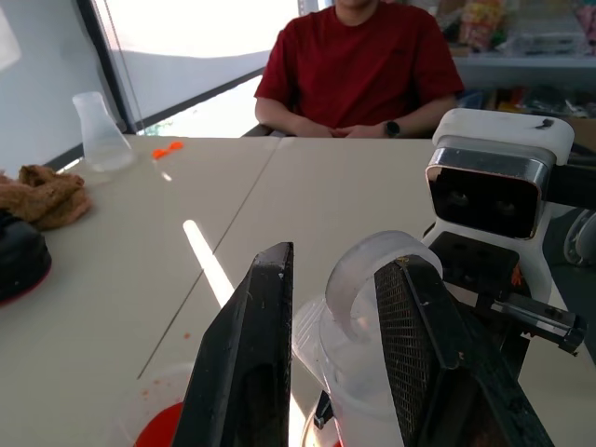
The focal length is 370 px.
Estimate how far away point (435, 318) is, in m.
0.067
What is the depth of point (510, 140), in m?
0.130
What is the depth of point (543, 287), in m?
0.166
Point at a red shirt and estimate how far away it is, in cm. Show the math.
Position in the image: (358, 56)
Edges: (262, 75), (449, 55)
Size in the image = √((449 − 262)² + (75 − 55)²) = 188 px
Physical size ≈ 52.8 cm
Depth = focal length × physical size ÷ size in the image = 370 × 52.8 ÷ 188 = 103.9 cm
